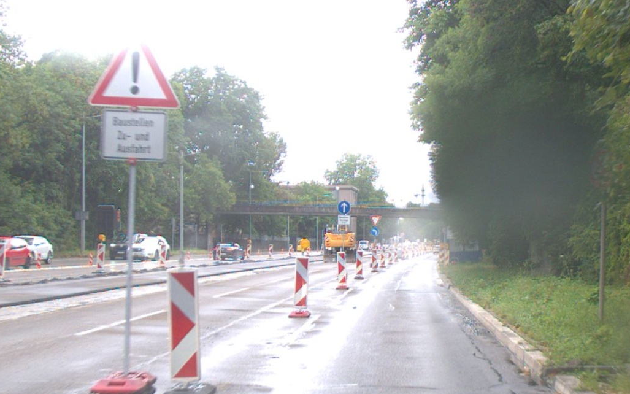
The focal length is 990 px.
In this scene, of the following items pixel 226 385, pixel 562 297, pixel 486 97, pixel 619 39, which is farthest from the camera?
pixel 486 97

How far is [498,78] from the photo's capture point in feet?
116

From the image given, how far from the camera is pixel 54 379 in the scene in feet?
36.9

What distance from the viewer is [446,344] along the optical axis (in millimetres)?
15396

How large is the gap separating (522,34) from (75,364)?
22.3 meters

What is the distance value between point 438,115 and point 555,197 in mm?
4816

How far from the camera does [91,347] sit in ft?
48.8

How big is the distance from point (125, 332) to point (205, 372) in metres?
7.43

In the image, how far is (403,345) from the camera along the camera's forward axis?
14.9 metres

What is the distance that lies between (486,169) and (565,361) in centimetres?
2537

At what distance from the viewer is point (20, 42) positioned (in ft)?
195

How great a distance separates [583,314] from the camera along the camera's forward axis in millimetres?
16105

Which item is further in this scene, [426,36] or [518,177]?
[426,36]

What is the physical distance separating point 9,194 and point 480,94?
38.9m

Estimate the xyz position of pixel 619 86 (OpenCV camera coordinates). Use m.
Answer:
(2.64, -0.92, 8.43)

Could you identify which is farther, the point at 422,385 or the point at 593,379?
the point at 422,385

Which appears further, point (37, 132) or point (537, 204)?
point (37, 132)

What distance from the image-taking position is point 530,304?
62.7 feet

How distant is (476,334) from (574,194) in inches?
671

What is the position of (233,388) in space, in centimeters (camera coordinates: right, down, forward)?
(-83, 188, 1025)

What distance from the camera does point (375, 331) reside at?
17.5 metres

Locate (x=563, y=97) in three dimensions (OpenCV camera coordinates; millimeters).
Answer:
(7884, -3040, 31009)

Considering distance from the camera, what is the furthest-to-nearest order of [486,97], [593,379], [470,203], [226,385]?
[470,203] → [486,97] → [226,385] → [593,379]
